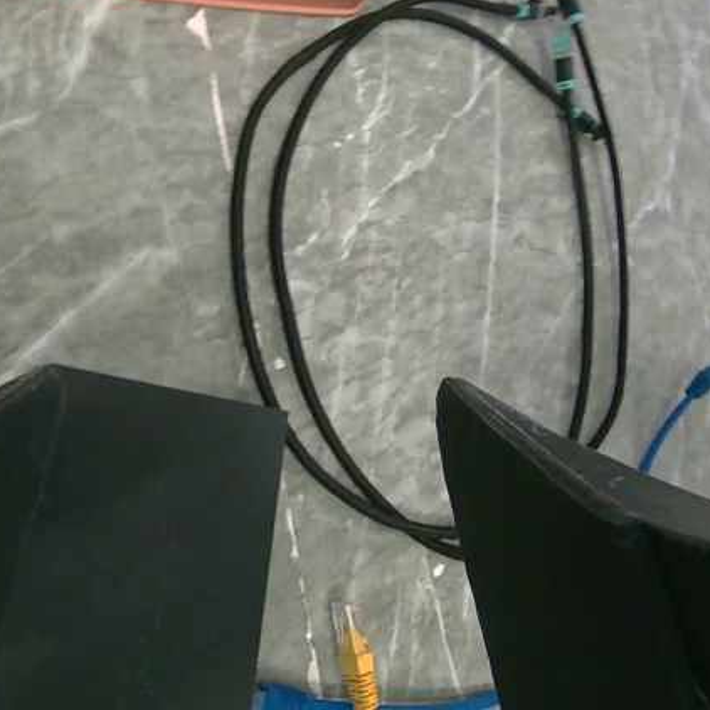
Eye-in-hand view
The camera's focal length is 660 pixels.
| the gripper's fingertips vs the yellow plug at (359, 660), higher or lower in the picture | Higher |
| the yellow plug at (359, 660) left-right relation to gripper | Right |
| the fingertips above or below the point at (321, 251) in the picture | Below |
